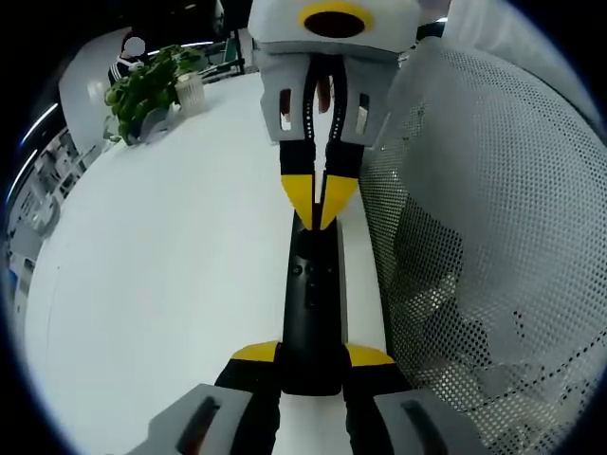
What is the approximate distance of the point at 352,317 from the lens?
13.5cm

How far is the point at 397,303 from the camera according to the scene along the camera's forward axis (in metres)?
0.15

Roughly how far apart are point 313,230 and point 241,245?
6.5cm

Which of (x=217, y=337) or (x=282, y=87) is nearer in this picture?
(x=282, y=87)

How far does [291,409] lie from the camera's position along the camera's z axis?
0.317ft

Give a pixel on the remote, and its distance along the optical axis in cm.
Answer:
(313, 303), 12.9 cm

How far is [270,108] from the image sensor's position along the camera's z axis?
0.324 feet

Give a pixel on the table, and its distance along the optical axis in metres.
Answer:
(161, 275), 0.149 metres

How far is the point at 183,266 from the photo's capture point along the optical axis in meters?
0.15

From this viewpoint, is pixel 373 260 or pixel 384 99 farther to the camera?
pixel 373 260

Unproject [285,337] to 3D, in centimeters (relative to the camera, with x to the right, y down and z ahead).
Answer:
(-1.9, 6.1, 12.0)

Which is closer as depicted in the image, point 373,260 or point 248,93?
point 373,260

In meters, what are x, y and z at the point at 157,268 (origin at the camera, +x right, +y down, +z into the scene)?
(-0.153, 0.024, 0.153)

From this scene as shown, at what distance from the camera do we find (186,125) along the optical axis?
14.63 inches

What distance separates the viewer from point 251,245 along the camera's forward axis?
16.9 cm

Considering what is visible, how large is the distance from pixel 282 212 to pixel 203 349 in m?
0.14

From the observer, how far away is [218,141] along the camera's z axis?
0.29 meters

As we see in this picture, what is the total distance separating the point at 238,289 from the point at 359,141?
0.14 metres

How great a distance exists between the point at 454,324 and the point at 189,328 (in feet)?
0.65
